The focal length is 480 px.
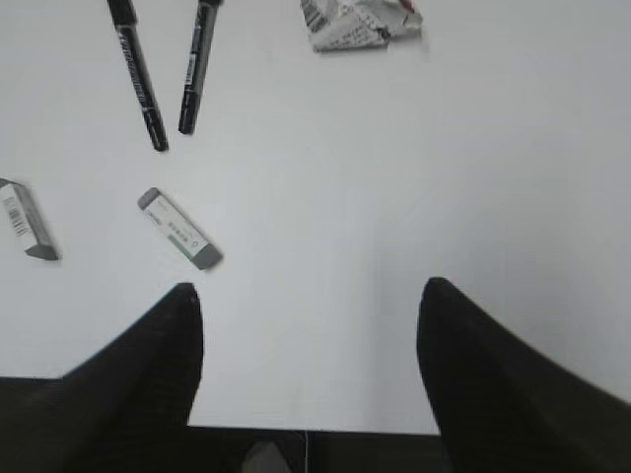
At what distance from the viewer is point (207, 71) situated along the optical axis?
32.0cm

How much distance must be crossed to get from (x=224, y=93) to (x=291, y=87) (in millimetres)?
44

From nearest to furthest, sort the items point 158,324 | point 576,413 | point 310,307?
point 576,413
point 158,324
point 310,307

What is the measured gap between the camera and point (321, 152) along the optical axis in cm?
30.6

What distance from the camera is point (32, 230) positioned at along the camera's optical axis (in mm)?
292

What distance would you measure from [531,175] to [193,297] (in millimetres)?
250

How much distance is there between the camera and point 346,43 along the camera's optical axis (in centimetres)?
31.3

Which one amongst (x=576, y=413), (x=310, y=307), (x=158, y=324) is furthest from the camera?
(x=310, y=307)

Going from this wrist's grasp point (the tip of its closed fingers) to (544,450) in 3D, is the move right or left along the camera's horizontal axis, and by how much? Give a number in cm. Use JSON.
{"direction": "right", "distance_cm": 3.0}

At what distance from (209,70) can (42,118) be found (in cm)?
11.4

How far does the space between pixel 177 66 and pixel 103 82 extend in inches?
1.99

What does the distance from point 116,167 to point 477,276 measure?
0.235 meters

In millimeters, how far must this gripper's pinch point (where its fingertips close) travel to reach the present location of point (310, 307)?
172

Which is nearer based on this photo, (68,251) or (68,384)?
(68,384)

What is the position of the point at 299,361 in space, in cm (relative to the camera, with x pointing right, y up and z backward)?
(-1.1, -8.5, -28.7)

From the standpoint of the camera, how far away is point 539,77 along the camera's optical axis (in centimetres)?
30.8

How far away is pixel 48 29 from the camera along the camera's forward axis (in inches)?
13.06

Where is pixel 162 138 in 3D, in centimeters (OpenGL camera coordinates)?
(-9.9, 5.1, -31.0)

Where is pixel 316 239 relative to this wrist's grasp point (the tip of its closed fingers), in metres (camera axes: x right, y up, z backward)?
(0.001, 0.012, -0.176)

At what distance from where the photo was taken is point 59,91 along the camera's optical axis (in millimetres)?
323

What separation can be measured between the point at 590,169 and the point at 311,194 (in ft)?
0.558

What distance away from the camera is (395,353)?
0.285 metres

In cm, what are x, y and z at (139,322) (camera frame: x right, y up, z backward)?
(-3.5, -2.1, -9.6)

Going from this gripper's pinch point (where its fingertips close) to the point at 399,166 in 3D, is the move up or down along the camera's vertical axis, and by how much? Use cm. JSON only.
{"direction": "up", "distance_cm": 5.8}

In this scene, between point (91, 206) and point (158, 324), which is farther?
point (91, 206)

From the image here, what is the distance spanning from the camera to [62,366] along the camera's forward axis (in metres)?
0.294

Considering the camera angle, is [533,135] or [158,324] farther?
[533,135]
